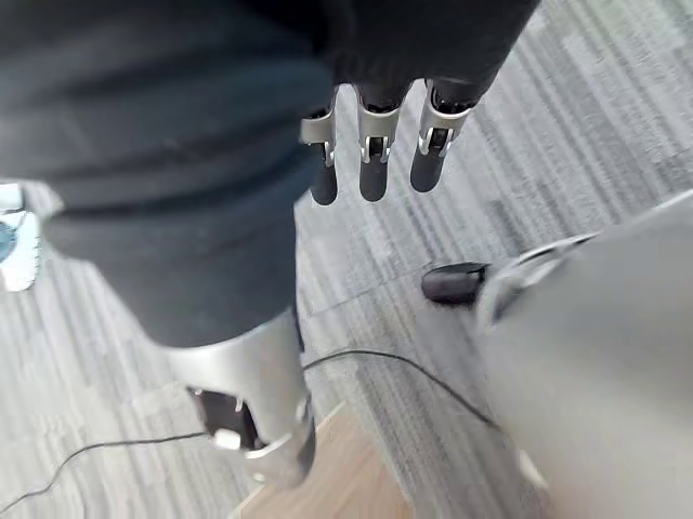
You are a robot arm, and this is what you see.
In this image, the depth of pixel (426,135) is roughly 5 inches.
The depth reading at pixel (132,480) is 34 inches.
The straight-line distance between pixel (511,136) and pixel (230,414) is 25 inches.
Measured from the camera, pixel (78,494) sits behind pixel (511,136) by 15 inches.
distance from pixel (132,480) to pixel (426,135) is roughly 44 inches
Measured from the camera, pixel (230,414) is 3 inches away.
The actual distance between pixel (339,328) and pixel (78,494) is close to 38 inches.
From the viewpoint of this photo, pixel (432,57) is 3 inches away.
